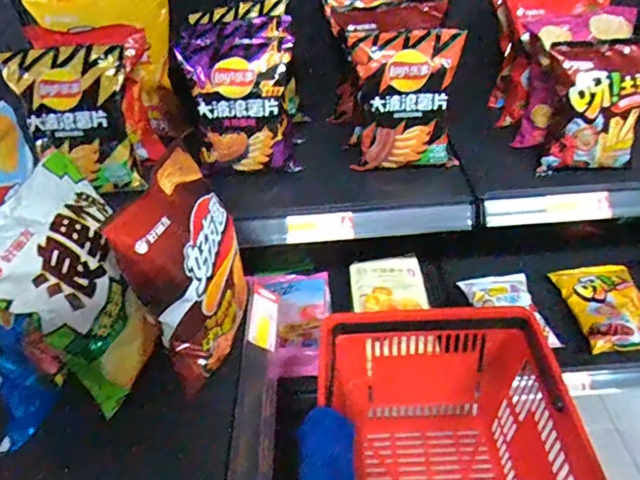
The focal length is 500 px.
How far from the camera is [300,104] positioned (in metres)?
0.883

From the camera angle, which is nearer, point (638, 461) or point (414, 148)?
point (414, 148)

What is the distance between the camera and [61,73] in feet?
2.211

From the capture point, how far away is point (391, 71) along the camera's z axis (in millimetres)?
672

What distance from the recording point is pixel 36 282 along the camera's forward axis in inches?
16.58

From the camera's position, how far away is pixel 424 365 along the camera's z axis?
0.807 metres

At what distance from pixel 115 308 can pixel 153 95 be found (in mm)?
476

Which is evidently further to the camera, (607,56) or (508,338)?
(508,338)

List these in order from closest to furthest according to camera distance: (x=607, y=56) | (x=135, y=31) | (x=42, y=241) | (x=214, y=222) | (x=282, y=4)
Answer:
1. (x=42, y=241)
2. (x=214, y=222)
3. (x=607, y=56)
4. (x=135, y=31)
5. (x=282, y=4)

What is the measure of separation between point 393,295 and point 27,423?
0.599 metres

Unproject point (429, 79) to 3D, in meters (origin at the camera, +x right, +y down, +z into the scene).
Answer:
(0.151, -0.222, 0.674)

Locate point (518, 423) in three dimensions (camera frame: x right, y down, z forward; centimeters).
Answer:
(29.2, 26.9, 72.5)

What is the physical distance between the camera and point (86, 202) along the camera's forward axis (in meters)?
0.487

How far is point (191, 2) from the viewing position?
2.688ft

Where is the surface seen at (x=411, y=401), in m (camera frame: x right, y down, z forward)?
(0.156, 0.276, 0.848)

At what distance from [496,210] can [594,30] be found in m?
0.310

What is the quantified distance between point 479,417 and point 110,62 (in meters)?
0.801

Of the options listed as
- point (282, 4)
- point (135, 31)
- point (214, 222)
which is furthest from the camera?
point (282, 4)

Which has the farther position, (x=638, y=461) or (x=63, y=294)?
(x=638, y=461)

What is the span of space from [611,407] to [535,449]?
261 mm

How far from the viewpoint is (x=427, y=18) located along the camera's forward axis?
2.416 ft

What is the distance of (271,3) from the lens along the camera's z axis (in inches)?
31.90

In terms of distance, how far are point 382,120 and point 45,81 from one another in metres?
0.463
